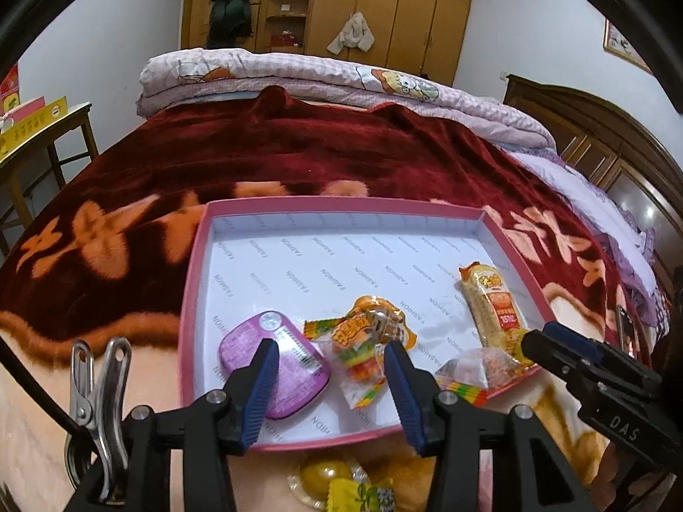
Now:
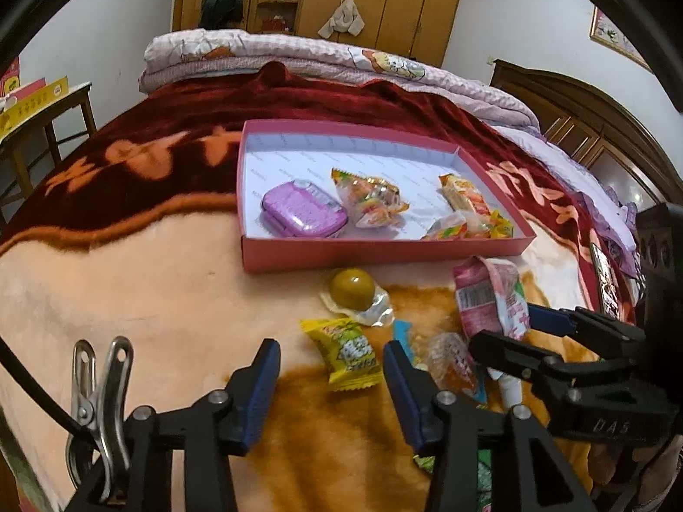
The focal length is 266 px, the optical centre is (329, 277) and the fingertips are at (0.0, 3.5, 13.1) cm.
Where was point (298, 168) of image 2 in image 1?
[276, 270]
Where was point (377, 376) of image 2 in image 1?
out of view
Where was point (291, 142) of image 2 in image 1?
[270, 224]
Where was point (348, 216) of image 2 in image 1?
[331, 377]
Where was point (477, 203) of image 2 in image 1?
[504, 311]
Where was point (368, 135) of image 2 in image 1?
[370, 209]
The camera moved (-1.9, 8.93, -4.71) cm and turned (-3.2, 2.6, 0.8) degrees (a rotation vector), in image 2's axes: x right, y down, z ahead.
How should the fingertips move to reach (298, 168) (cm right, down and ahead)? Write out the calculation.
Same point in image 1: (276, 270)
Lens distortion: too large to triangulate
Estimated depth ≈ 24.0 cm
Right of the camera ≈ -2.9 cm
Down from the camera ≈ -10.5 cm
Offset = (right, down, depth) - fingertips = (-2.9, -10.5, 24.0) - (0.0, 3.5, 13.1) = (-2.9, -14.0, 10.9) cm
Between the fingers? no
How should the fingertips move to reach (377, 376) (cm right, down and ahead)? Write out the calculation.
Same point in image 1: out of view, so can't triangulate
Estimated depth ≈ 13.1 cm
Right of the camera ≈ 2.5 cm
Down from the camera ≈ 5.2 cm
Offset = (right, down, depth) - fingertips = (2.5, 5.2, 13.1) - (0.0, 3.5, 13.1) = (2.5, 1.7, 0.0) cm
Between the fingers? maybe
